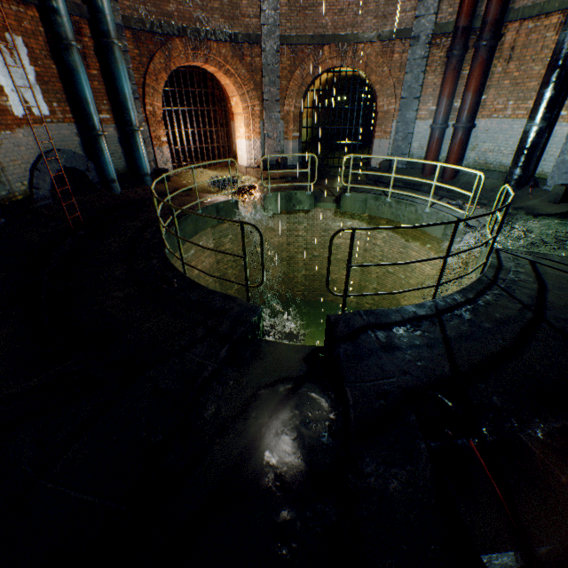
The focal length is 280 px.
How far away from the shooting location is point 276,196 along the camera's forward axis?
10.3 m

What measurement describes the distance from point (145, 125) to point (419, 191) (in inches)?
390

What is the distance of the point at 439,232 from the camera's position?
26.7 ft

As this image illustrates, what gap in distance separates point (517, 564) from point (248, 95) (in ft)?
44.6

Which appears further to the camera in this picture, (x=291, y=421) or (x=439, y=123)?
(x=439, y=123)

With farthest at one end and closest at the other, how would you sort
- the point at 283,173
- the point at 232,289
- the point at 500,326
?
the point at 283,173 → the point at 232,289 → the point at 500,326

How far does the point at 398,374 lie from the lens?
305cm

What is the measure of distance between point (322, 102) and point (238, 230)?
17701mm

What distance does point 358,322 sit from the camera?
12.6ft

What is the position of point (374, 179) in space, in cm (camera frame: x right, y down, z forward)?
(367, -420, 1145)

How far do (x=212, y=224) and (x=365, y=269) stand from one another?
6.19 meters

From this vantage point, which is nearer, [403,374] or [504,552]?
[504,552]

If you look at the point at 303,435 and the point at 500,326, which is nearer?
the point at 303,435

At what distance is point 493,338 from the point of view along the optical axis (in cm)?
353

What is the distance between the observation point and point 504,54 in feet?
28.4

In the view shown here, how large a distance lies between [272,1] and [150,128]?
6.25 m

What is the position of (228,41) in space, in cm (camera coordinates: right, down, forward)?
(-201, -881, 1031)

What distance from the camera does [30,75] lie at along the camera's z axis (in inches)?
271

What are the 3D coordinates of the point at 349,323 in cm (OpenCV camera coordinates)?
(89, 54, 387)

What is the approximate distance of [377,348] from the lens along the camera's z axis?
340cm

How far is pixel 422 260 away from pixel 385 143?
9977 millimetres

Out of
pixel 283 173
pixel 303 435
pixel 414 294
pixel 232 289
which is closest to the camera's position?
pixel 303 435

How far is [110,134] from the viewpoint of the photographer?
9.02m
